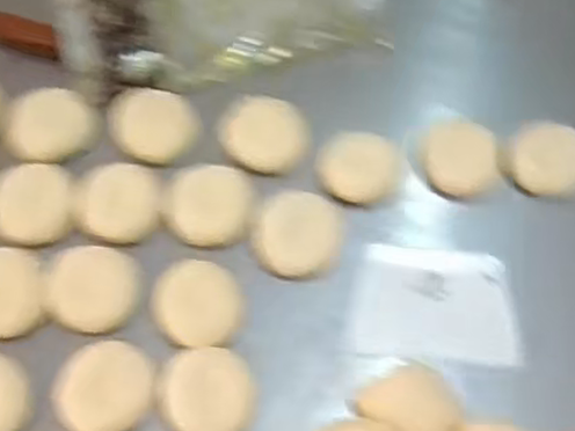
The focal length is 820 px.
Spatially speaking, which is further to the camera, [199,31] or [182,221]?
[199,31]

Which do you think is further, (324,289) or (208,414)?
(324,289)

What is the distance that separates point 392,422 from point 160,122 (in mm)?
301

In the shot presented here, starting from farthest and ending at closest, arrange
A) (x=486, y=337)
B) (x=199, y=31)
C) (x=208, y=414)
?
(x=199, y=31) → (x=486, y=337) → (x=208, y=414)

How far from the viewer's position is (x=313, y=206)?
641mm

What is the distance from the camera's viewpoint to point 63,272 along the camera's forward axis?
622 millimetres

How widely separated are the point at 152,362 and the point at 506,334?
271mm

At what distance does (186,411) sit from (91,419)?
6.7 cm

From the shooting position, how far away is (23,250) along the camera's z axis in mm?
625

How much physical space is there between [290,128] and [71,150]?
186 mm

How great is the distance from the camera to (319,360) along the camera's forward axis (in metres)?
0.623

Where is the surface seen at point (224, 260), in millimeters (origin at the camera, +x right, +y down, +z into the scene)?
(-50, 35, 647)

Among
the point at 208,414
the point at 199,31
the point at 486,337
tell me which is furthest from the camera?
the point at 199,31

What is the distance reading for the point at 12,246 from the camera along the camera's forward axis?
63.1cm

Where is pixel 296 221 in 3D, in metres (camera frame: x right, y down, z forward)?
(0.007, 0.005, 0.639)

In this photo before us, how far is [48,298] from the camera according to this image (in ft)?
2.007

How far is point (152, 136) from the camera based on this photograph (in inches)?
26.55

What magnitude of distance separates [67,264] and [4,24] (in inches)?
10.64

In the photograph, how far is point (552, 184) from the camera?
0.691m

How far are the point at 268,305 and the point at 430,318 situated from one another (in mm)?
127

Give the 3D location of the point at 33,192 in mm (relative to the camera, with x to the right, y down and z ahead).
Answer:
(-203, -18, 645)

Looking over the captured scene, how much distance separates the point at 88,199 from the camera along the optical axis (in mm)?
649

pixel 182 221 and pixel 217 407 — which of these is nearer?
pixel 217 407
